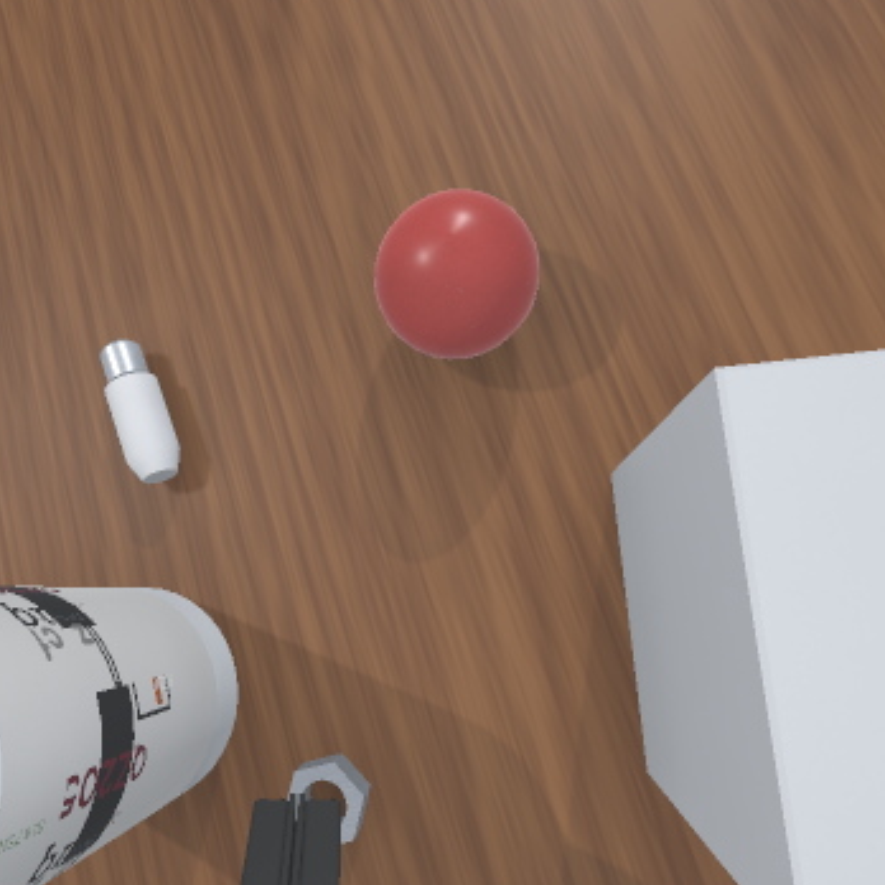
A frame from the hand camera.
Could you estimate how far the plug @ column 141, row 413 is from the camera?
200 mm.
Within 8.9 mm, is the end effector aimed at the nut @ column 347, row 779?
No
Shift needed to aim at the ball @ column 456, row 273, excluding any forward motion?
Jog 36 mm right and 107 mm up.
